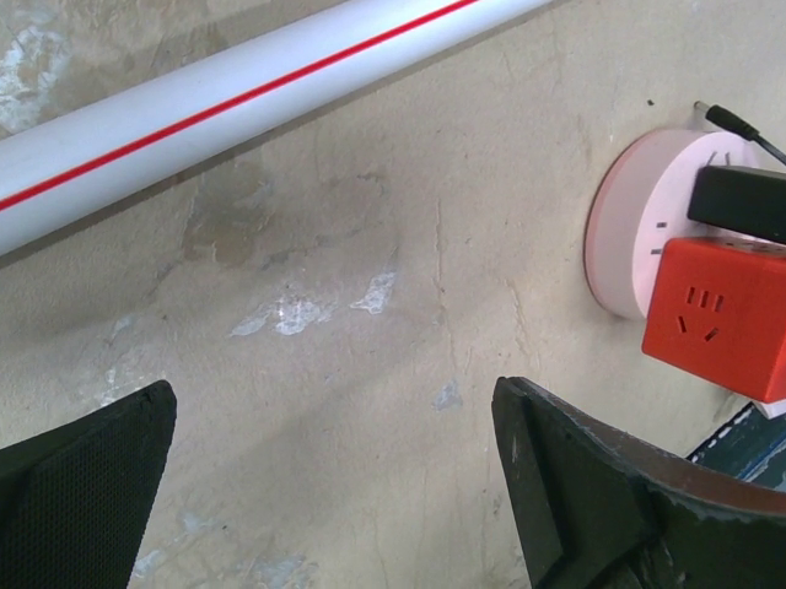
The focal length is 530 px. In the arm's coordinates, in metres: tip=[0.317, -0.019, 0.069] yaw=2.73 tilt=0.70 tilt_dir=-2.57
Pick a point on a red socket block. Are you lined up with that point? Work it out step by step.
Red socket block: pixel (750, 297)
Where the gripper would land if lowered straight down: (278, 322)
Gap right in the image ≈ 0.181 m
Gap up in the image ≈ 0.007 m
Image right, in the arm's axes = (cos(yaw), sin(yaw)) = (cos(2.73), sin(2.73)) = (-0.916, 0.400)
Image up, in the arm's axes = (-sin(yaw), cos(yaw)) = (-0.400, -0.916)
Move = gap right * image right + gap up * image up = 0.181 * (-0.916, 0.400) + 0.007 * (-0.400, -0.916) = (-0.169, 0.066) m
New position = tip + move = (0.317, -0.019) + (-0.169, 0.066) = (0.148, 0.047) m
Distance to move = sqrt((-0.169)^2 + 0.066^2) = 0.181 m
Lined up (within 0.02 m)? 0.181 >= 0.02, so no
